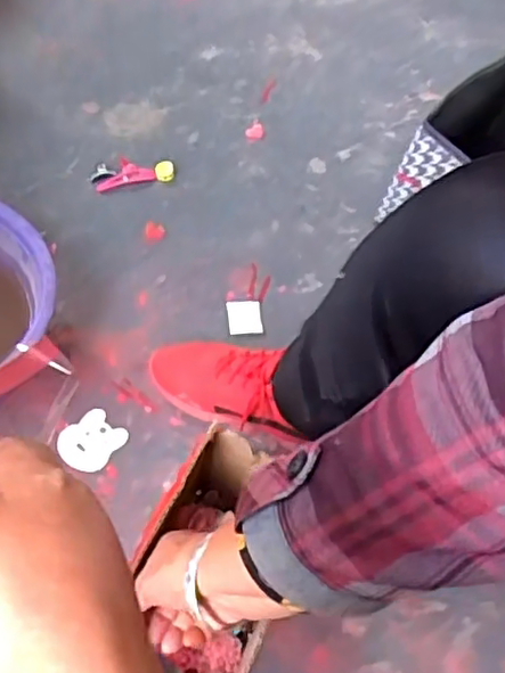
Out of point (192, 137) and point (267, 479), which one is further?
point (192, 137)

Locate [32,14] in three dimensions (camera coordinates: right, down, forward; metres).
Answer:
(-0.377, -0.553, 1.191)

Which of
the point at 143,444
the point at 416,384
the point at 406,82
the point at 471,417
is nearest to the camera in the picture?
the point at 471,417

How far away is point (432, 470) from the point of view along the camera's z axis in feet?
1.101

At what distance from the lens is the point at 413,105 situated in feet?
3.749

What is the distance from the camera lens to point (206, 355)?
78.5 cm

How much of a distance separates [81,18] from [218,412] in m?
0.781

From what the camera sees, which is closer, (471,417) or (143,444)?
(471,417)

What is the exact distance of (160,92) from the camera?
3.691 ft

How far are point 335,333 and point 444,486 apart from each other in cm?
23.0

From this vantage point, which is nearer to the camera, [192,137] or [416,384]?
[416,384]

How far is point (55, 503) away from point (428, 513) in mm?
219

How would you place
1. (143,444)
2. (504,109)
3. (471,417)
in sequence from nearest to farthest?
1. (471,417)
2. (143,444)
3. (504,109)

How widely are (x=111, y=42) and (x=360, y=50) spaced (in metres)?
0.418

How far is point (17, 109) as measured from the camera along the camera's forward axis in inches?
42.04

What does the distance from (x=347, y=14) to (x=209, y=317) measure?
731mm

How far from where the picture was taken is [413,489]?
34.5cm

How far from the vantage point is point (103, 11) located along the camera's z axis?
119.4cm

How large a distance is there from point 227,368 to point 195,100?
55.4 cm

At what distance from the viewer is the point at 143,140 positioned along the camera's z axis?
3.424ft

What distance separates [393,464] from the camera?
1.140 feet

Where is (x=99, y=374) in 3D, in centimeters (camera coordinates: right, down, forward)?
(-17.7, 4.4, 80.6)

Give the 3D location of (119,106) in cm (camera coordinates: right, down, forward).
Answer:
(-20.4, -35.2, 107.0)
